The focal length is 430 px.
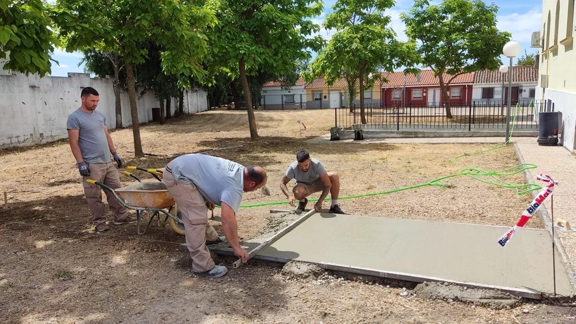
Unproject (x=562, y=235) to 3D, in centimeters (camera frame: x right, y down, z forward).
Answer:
(278, 74, 433)

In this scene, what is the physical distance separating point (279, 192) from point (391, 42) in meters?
12.3

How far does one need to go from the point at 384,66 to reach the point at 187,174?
51.5ft

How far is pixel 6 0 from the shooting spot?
190 inches

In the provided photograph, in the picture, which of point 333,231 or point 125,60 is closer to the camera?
point 333,231

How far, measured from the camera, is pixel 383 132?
16094mm

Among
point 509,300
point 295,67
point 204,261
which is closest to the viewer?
point 509,300

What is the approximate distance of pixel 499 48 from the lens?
1881 cm

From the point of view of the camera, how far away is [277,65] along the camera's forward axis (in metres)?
13.5

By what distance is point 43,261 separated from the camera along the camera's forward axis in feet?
14.4

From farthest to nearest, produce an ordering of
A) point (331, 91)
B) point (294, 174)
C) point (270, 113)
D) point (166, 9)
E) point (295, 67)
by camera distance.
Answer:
point (331, 91), point (270, 113), point (295, 67), point (166, 9), point (294, 174)

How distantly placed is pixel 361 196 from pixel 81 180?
593 centimetres

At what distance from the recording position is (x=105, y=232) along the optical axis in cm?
527

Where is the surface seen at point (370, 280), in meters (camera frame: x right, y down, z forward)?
(0.71, 1.02, 3.71)

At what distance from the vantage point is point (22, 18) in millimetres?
5250

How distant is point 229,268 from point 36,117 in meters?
14.7

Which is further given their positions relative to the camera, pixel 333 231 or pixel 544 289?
pixel 333 231

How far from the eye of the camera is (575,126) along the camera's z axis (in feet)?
30.8

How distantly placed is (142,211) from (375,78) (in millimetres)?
19277

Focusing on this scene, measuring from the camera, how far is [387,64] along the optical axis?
1791cm

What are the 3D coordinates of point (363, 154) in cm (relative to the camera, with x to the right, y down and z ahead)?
(208, -21, 1186)

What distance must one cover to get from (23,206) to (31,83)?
35.1ft

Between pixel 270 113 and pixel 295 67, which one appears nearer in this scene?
pixel 295 67
